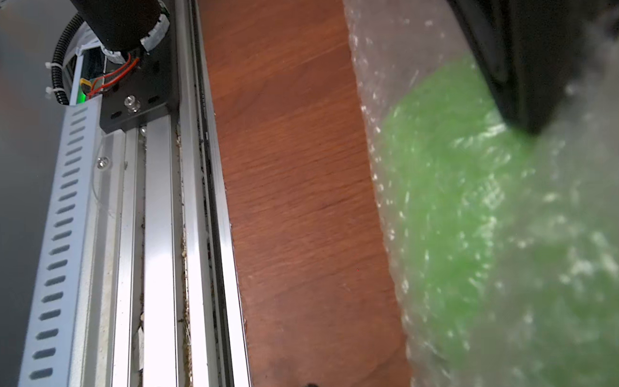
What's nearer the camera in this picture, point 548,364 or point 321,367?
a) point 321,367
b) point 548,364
b
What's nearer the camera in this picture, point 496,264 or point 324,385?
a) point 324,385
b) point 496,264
b
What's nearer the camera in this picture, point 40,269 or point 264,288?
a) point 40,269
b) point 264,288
b
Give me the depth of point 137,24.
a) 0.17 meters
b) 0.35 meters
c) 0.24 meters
c
